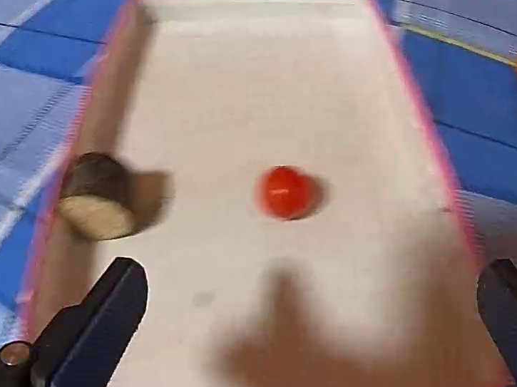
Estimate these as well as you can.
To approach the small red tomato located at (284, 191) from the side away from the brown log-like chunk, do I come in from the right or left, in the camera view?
right
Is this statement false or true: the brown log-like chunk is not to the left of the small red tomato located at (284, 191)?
false
